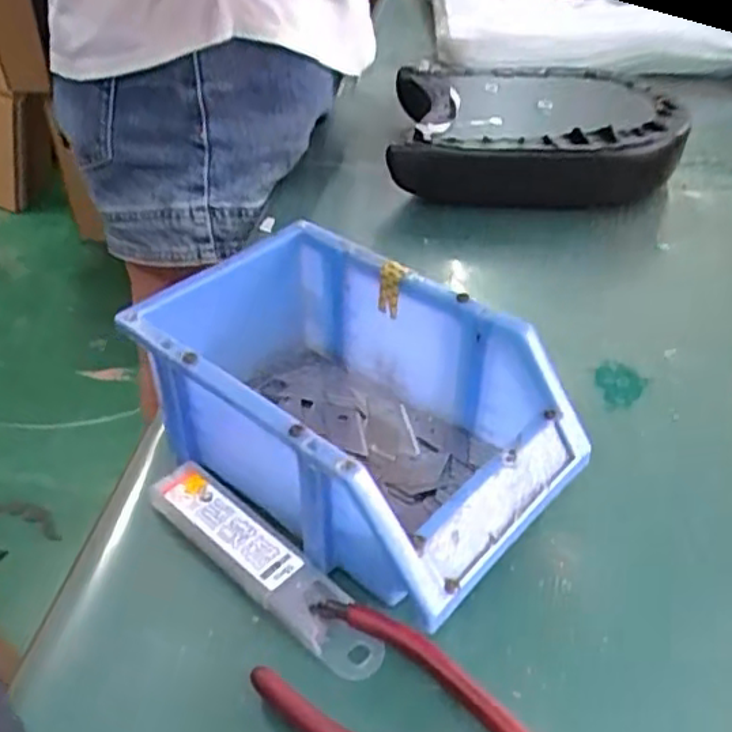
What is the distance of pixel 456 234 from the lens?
592 mm

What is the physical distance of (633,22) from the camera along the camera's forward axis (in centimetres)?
72.8

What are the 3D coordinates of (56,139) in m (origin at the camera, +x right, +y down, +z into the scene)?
(-0.693, -0.508, 1.769)

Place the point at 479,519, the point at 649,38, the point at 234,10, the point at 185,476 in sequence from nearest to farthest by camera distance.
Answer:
1. the point at 479,519
2. the point at 185,476
3. the point at 234,10
4. the point at 649,38

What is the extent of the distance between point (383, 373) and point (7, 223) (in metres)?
1.818

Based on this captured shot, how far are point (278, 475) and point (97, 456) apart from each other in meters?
1.102

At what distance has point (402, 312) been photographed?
0.386m

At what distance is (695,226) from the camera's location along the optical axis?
0.537 meters

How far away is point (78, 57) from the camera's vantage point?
1.779ft

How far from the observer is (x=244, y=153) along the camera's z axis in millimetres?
577

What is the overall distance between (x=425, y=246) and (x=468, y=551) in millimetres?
284

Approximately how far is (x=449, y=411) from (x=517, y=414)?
44 mm

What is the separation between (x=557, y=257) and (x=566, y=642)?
0.328m

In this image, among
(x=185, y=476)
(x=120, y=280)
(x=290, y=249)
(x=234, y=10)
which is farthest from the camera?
(x=120, y=280)

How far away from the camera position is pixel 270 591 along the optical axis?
12.50 inches

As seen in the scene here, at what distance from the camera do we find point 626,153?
0.542 metres

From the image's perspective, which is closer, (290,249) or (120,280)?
(290,249)

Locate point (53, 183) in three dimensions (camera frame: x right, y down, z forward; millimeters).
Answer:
(-734, -430, 1857)

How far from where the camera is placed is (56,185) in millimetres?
1852

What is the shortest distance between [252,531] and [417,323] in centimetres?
12.5

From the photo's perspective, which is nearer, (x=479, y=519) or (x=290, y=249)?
(x=479, y=519)

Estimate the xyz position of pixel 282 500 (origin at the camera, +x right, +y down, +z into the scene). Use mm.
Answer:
(-37, 59, 345)

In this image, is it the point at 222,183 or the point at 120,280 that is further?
the point at 120,280
